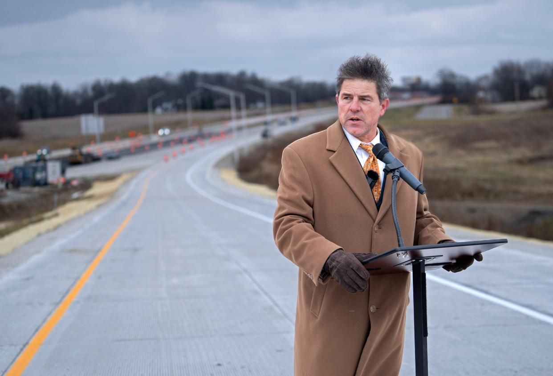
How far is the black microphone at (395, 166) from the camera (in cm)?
297.9
